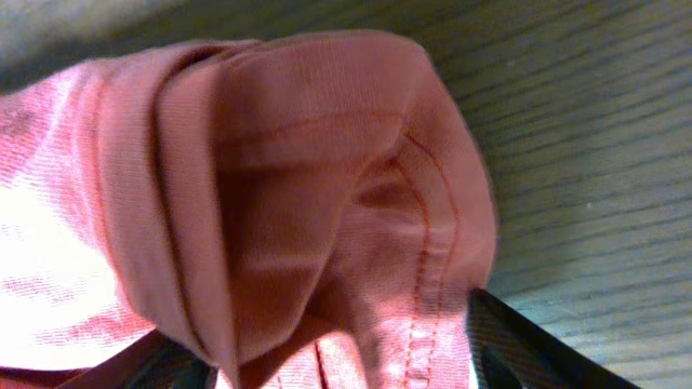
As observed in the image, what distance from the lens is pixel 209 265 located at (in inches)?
2.58

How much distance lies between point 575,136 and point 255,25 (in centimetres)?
7.8

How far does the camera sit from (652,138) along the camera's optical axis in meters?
0.076

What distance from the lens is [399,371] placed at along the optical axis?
0.094 metres

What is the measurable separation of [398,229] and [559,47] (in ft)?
0.171

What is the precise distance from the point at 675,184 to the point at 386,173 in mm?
65

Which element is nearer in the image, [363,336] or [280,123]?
[280,123]

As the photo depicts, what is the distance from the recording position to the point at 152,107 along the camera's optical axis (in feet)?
0.208

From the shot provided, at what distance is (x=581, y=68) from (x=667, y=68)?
1.6 cm

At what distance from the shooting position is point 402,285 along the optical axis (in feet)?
0.285

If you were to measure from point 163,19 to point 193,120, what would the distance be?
1.58 inches

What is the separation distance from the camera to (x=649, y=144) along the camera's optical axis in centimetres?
7.6

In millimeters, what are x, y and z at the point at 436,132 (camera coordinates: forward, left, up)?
(75, -20, 13)

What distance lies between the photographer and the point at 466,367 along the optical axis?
95mm

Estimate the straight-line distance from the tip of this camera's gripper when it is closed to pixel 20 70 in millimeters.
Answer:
112

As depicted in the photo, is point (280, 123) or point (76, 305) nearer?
point (280, 123)

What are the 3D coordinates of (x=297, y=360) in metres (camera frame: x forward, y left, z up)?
(0.088, 0.011, -0.042)

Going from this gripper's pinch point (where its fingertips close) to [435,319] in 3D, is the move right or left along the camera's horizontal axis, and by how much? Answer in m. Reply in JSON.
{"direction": "right", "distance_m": 0.024}

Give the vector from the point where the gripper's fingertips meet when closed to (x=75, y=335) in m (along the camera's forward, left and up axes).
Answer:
(0.001, 0.073, -0.004)

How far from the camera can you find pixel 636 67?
0.072 metres

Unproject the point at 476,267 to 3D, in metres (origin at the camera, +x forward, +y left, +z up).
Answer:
(0.087, -0.033, -0.018)

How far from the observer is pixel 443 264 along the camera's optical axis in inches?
3.34
